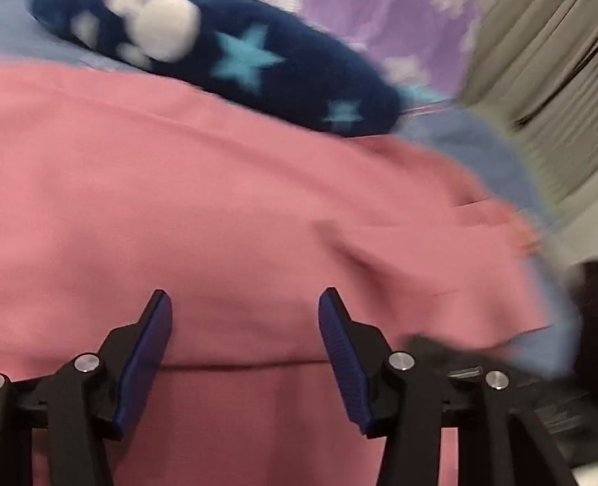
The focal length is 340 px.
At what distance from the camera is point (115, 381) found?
0.068 metres

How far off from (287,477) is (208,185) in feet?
0.466

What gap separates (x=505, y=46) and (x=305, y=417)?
5.642ft

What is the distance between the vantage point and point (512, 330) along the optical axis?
22.9 cm

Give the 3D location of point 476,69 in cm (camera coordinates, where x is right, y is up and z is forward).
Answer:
(88.6, 78.6, 131.5)

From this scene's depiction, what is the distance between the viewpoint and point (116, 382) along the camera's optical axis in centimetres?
6.8

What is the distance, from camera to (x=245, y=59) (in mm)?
250

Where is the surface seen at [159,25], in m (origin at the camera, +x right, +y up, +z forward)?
(-0.113, 0.184, 0.226)

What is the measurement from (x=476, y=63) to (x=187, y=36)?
158.7 centimetres

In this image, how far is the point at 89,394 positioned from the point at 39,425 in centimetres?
1.7

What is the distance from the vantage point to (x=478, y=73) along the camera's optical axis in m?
1.309

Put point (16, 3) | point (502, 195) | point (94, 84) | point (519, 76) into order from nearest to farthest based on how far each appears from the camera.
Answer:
point (94, 84)
point (16, 3)
point (502, 195)
point (519, 76)

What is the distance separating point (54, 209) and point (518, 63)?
167.9 cm

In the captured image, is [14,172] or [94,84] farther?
[94,84]

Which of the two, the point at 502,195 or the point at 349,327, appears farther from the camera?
the point at 502,195

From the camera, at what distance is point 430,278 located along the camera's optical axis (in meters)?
0.210

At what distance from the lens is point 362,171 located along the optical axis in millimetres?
267

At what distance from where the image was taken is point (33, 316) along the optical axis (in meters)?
0.086

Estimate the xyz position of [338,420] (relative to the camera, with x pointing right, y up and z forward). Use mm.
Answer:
(20, -77, 134)

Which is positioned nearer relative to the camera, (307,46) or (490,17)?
(307,46)

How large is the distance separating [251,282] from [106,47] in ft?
0.867

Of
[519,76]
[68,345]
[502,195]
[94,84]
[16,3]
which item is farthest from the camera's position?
[519,76]

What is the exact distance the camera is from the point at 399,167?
0.309 metres
